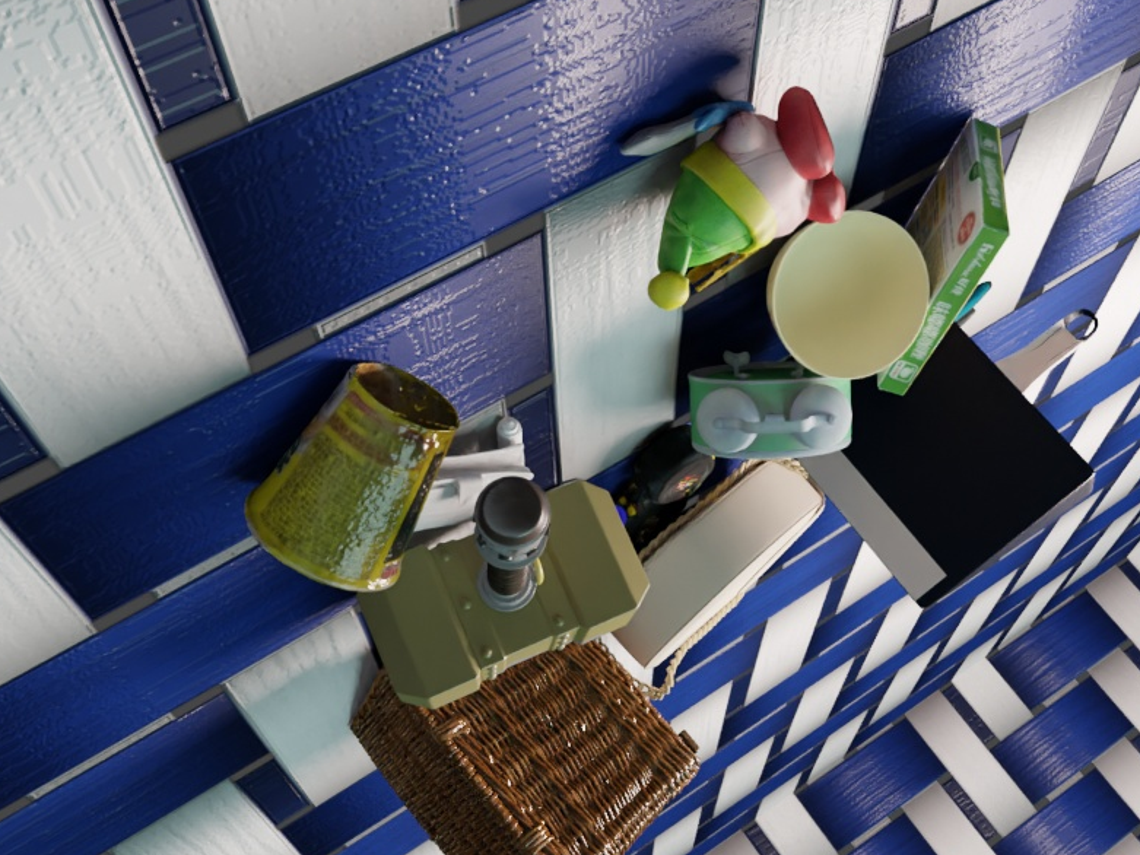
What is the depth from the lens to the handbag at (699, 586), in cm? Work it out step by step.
Edges: (612, 654), (802, 471)
Physical size parallel to the image plane ≈ 23.7 cm
Size in the image = √((802 − 612)² + (654 − 471)²) = 264 px
Focal length ≈ 1340 px
Depth = focal length × physical size ÷ size in the image = 1340 × 23.7 ÷ 264 = 120.3 cm
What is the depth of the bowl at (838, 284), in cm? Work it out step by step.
Edges: (851, 209), (850, 379)
Physical size parallel to the image plane ≈ 12.3 cm
Size in the image = √((851 − 850)² + (379 − 209)²) = 170 px
Depth = focal length × physical size ÷ size in the image = 1340 × 12.3 ÷ 170 = 97.0 cm
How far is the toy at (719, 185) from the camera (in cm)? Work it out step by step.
Edges: (648, 284), (844, 210)
Physical size parallel to the image plane ≈ 12.4 cm
Size in the image = √((844 − 648)² + (284 − 210)²) = 210 px
Depth = focal length × physical size ÷ size in the image = 1340 × 12.4 ÷ 210 = 79.1 cm
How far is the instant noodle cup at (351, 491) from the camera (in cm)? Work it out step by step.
Edges: (397, 367), (309, 579)
Physical size parallel to the image plane ≈ 13.2 cm
Size in the image = √((397 − 309)² + (579 − 367)²) = 230 px
Depth = focal length × physical size ÷ size in the image = 1340 × 13.2 ÷ 230 = 76.9 cm
